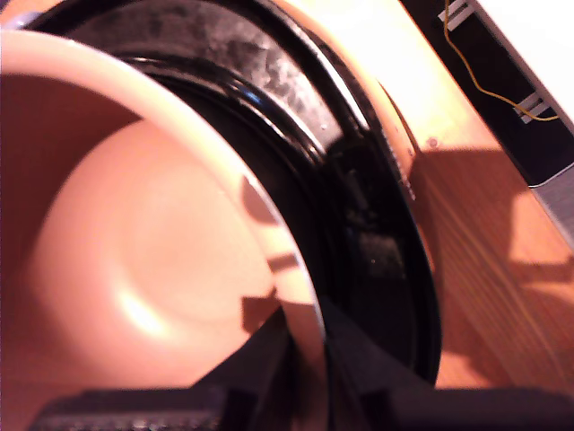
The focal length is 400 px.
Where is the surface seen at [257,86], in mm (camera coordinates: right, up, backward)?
(-11, 45, -145)

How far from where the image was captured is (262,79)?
0.471ft

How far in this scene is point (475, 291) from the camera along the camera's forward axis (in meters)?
0.293

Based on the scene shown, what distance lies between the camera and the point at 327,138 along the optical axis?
142mm

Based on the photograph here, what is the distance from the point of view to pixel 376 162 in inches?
5.47

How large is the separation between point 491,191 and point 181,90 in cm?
22.1

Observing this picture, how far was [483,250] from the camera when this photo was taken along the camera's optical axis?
0.941ft

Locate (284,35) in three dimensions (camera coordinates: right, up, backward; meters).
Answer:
(-0.002, 0.061, -0.140)

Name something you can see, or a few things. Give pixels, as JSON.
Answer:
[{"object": "pot", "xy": [134, 242]}]

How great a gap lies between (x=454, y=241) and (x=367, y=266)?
0.169 metres

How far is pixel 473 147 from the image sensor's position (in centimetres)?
27.4

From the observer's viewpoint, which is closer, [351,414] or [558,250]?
[351,414]

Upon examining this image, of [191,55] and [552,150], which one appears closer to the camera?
[191,55]

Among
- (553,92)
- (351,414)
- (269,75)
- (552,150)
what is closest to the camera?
(351,414)

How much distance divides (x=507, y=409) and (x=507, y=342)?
11.13 inches

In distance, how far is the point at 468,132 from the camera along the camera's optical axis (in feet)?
0.894

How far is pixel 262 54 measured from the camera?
14.2 centimetres
